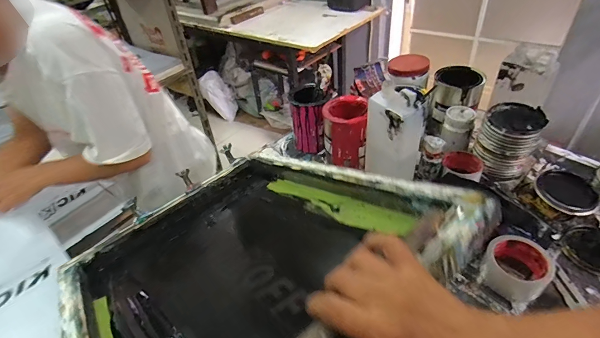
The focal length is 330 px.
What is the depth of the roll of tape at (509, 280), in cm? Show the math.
Endpoints: (488, 244), (543, 291)
Real size ≈ 11.9 cm
Apparent size = √((543 - 488)² + (291 - 244)²) = 72 px
Distance from the camera = focal length × real size / apparent size = 330 × 11.9 / 72 = 54.5 cm
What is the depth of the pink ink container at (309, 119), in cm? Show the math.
Endpoints: (312, 83), (302, 153)
Real size ≈ 17.9 cm
Apparent size = √((312 - 302)² + (153 - 83)²) = 71 px
Distance from the camera = focal length × real size / apparent size = 330 × 17.9 / 71 = 83.2 cm
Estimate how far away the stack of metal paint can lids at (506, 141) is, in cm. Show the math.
Endpoints: (523, 103), (489, 175)
Real size ≈ 16.4 cm
Apparent size = √((523 - 489)² + (175 - 103)²) = 80 px
Distance from the camera = focal length × real size / apparent size = 330 × 16.4 / 80 = 67.6 cm
